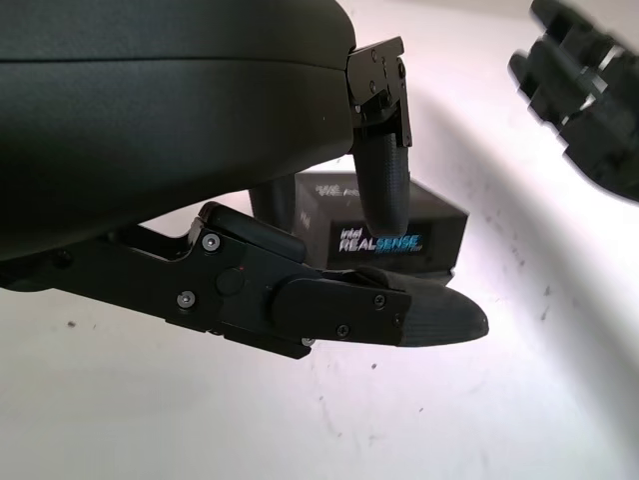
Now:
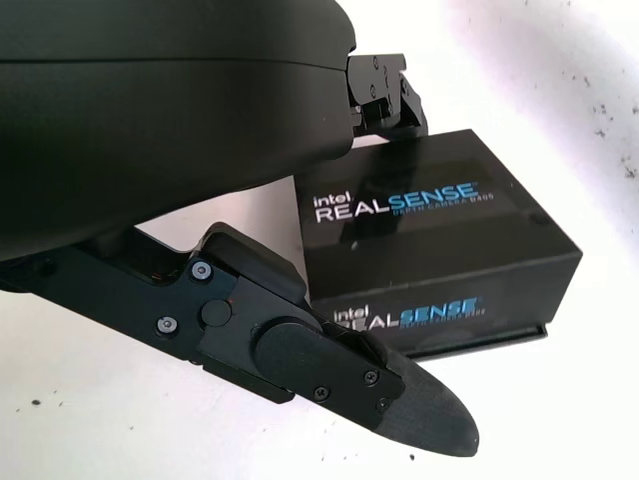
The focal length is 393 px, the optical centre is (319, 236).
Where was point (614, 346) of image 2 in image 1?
[503, 304]
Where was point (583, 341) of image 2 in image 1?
[486, 300]
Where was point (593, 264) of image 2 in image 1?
[486, 256]
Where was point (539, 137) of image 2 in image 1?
[447, 182]
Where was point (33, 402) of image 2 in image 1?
[68, 321]
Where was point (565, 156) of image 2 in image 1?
[463, 195]
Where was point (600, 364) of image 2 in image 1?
[497, 314]
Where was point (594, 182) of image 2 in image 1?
[481, 211]
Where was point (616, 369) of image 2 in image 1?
[506, 317]
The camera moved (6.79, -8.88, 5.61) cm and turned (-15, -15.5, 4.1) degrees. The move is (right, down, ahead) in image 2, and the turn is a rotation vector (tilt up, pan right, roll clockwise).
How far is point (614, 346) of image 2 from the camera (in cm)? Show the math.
Match in image 1: (503, 304)
Lens distortion: small
Without the rotation = (503, 304) rotated by (15, 15.5, -4.1) degrees = (655, 183)
Shift in y = 183 - 346 = -163 px
Pixels from centre = 183 - 236 = -53 px
Depth = (focal length * move down - pixels from centre * move ahead) / shift = (393 * (-8.88) - (-53) * 5.61) / (-163) = (-3489.84 - (-297.33)) / (-163) = -3192.51 / (-163) = 19.6 cm
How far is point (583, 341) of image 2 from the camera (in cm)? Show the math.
Match in image 1: (486, 300)
Lens distortion: small
Without the rotation = (486, 300) rotated by (15, 15.5, -4.1) degrees = (632, 179)
Shift in y = 179 - 341 = -162 px
Pixels from centre = 179 - 236 = -57 px
Depth = (focal length * move down - pixels from centre * move ahead) / shift = (393 * (-8.88) - (-57) * 5.61) / (-162) = (-3489.84 - (-319.77)) / (-162) = -3170.07 / (-162) = 19.6 cm
